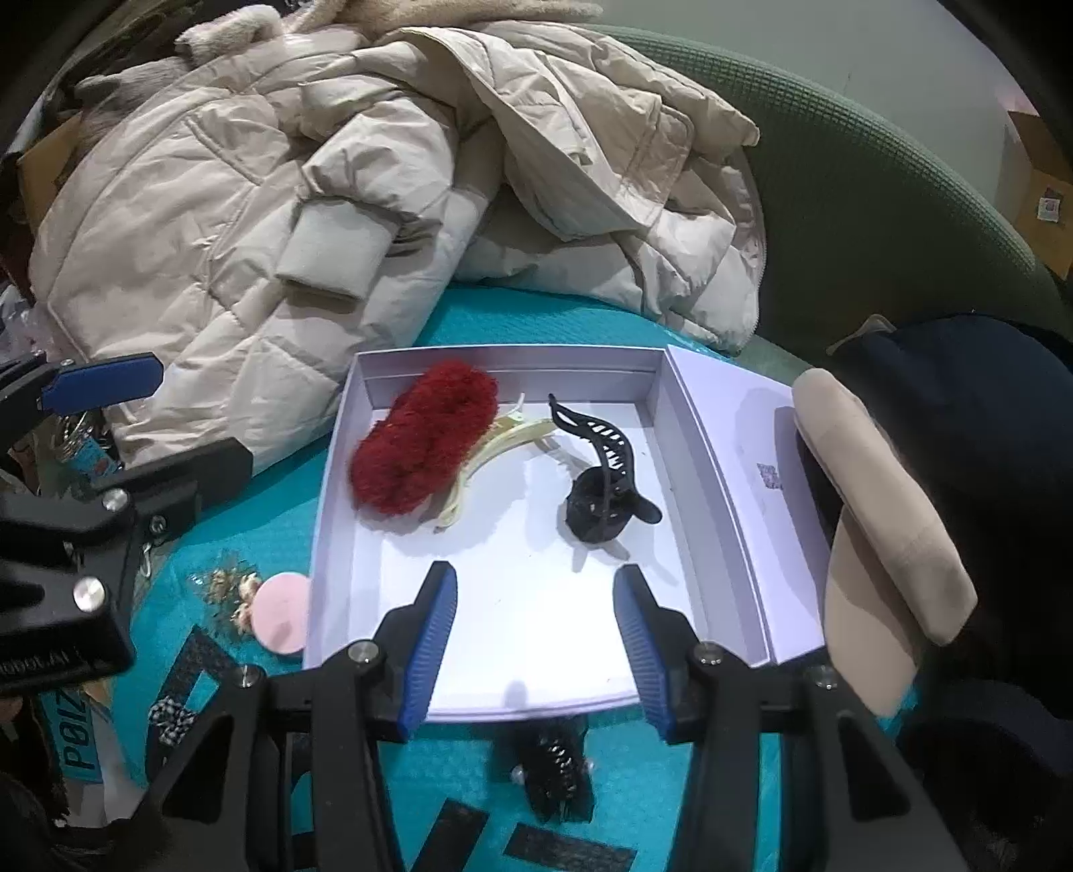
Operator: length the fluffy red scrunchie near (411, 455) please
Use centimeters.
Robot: 10.5 cm.
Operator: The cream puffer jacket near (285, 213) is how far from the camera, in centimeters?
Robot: 23.2 cm.
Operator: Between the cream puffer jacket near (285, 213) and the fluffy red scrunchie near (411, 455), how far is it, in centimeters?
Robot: 22.6 cm.
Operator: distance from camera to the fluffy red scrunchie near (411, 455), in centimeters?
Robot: 22.3 cm.
